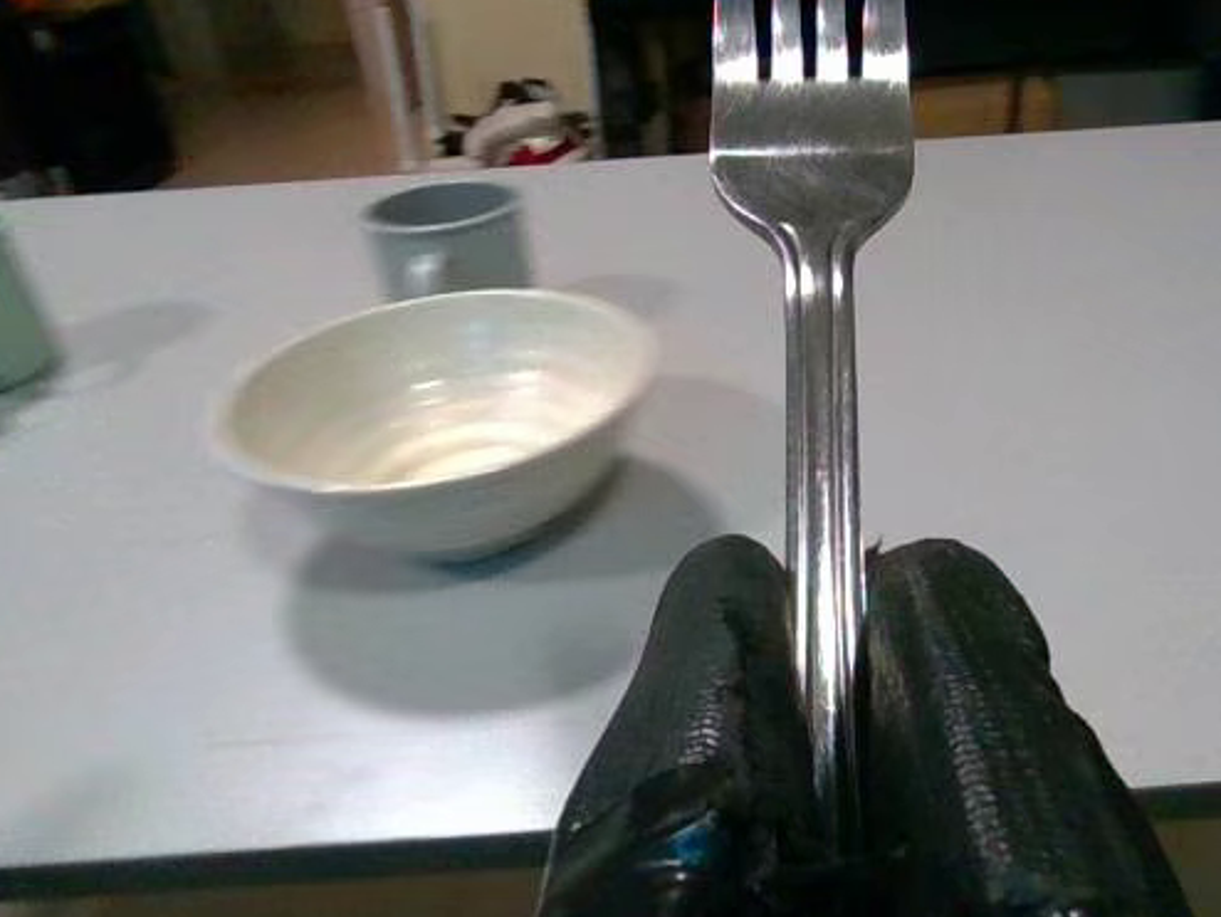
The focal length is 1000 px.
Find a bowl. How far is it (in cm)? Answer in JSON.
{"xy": [436, 426], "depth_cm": 39.8}
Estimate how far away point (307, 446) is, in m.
0.37
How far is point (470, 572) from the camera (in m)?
0.35
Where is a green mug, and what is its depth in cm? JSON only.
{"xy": [1, 332], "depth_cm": 48.6}
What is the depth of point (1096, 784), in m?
0.06
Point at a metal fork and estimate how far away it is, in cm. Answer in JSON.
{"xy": [809, 154], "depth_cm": 11.8}
